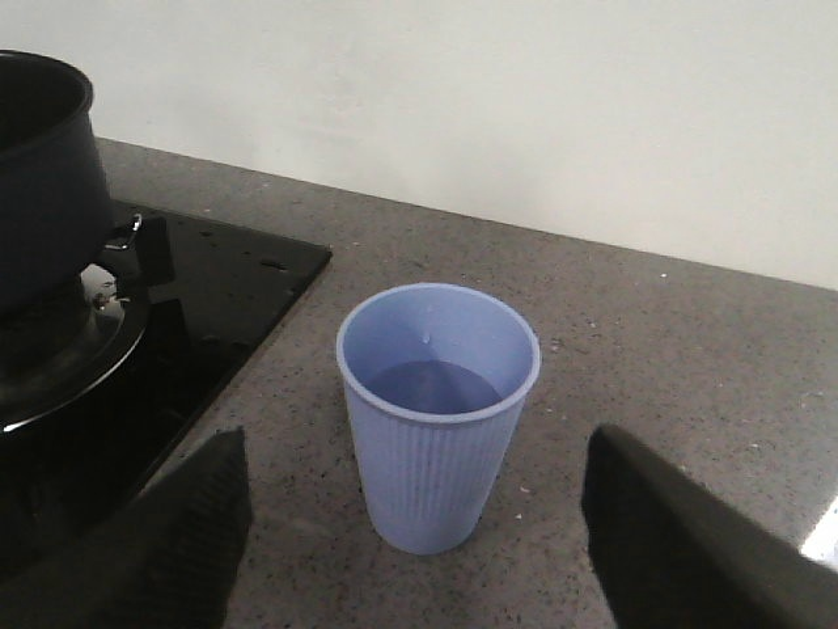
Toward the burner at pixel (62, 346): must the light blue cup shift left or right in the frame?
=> left
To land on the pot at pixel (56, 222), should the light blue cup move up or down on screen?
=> up
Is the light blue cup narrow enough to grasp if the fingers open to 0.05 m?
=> no
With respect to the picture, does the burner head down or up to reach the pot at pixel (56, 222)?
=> up
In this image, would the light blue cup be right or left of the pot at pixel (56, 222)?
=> right
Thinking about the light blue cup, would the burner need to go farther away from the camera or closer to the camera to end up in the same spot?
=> closer
